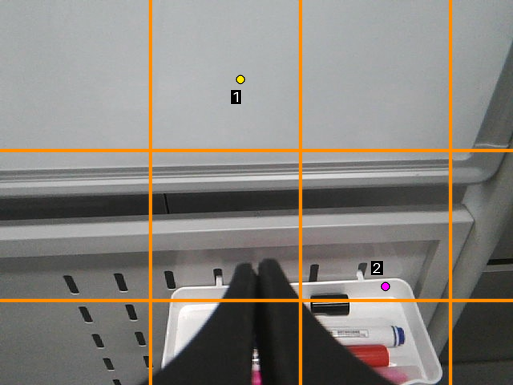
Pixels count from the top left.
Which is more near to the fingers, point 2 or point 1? Point 1
